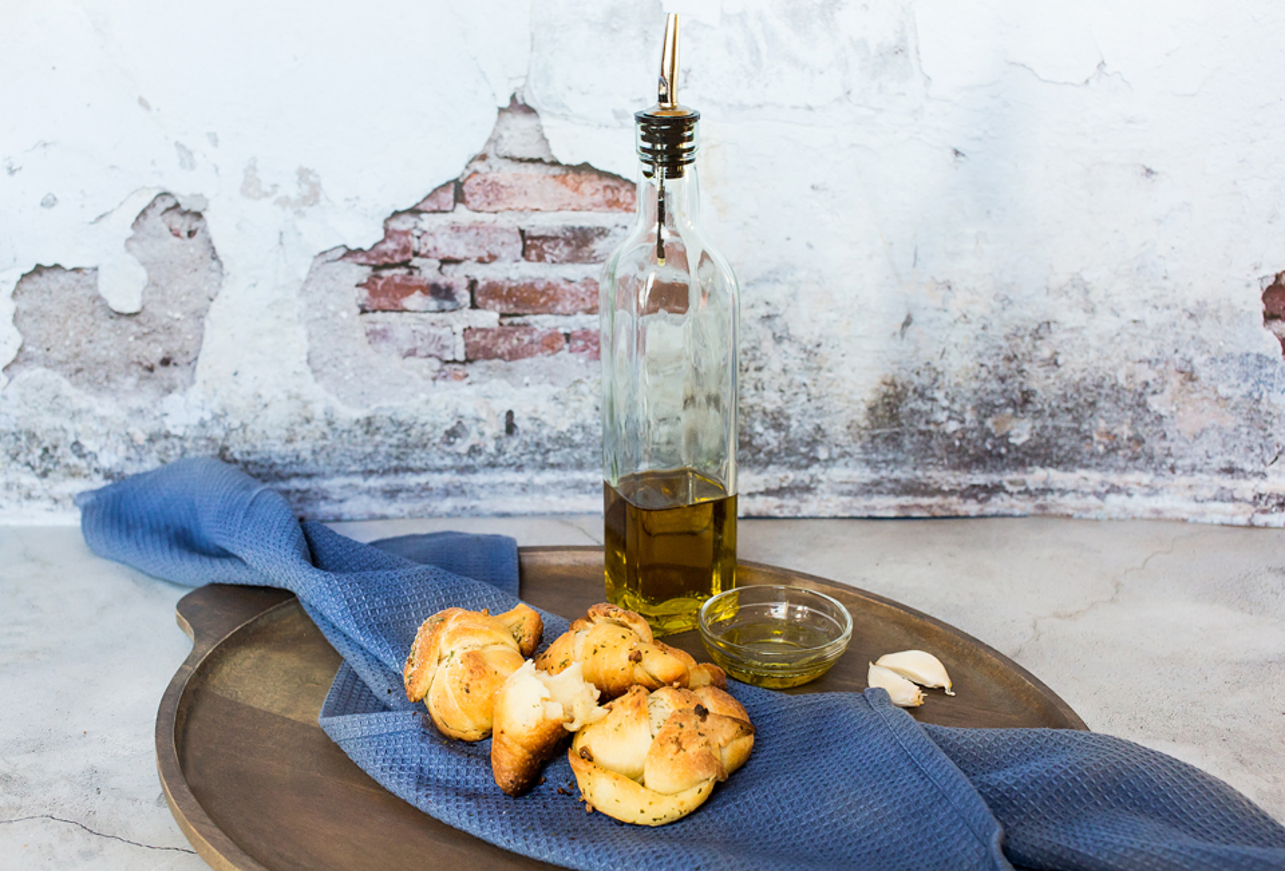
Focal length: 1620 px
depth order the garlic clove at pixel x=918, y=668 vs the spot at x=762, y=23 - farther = The spot at x=762, y=23.
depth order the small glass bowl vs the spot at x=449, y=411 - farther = The spot at x=449, y=411.
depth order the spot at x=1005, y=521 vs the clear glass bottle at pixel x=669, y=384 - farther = The spot at x=1005, y=521.
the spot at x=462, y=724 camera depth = 712 mm.
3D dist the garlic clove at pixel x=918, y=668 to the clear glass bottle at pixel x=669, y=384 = 198 mm.
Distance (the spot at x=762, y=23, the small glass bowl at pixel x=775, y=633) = 376 mm.
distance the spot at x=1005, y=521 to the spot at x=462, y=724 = 473 mm.
